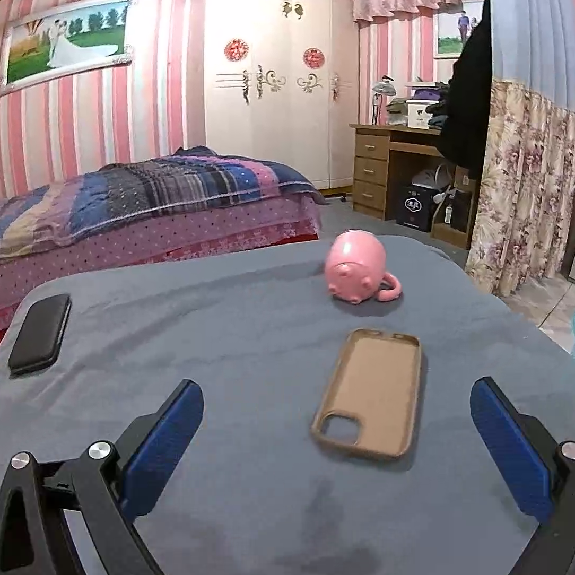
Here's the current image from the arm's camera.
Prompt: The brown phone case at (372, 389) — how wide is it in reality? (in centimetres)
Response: ~8.0 centimetres

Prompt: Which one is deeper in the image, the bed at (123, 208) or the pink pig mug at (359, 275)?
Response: the bed

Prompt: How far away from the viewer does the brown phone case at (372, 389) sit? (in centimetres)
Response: ~27.6 centimetres

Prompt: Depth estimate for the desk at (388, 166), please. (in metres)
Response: ~2.277 metres

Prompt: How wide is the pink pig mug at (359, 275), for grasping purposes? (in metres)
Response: ~0.079 metres

